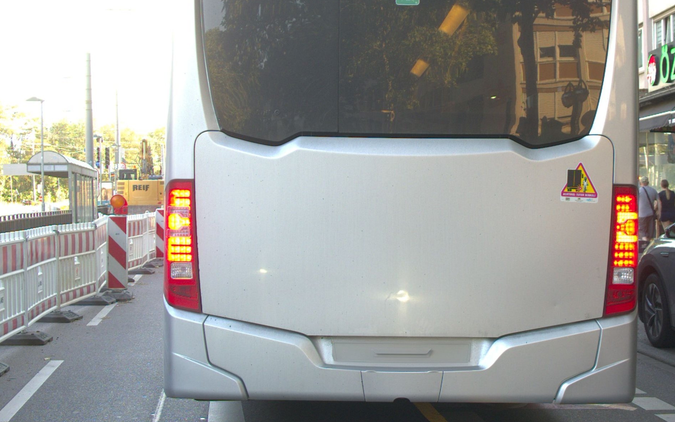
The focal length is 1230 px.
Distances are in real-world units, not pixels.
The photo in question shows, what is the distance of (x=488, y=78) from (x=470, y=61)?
128mm

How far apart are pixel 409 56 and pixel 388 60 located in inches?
4.4

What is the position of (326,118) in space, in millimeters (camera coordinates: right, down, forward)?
(-53, -470, 6239)

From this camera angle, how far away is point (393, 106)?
625 cm

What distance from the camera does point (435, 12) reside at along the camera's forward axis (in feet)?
20.6

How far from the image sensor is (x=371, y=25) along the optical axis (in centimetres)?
624

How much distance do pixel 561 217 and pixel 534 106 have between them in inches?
23.0

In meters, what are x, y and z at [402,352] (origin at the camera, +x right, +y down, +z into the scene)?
(0.33, 0.72, 6.27)

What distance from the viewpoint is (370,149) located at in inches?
247

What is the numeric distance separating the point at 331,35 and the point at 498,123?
0.96 m

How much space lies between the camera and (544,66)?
6.28 m

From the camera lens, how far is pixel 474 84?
6.25 meters

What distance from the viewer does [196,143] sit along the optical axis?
20.5 ft

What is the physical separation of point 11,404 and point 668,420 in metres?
4.57

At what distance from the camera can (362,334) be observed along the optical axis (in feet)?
20.5

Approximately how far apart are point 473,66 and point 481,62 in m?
0.09

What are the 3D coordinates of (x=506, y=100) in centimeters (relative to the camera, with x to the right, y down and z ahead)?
(86, -56, 624)

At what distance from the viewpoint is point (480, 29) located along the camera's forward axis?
6.27 metres
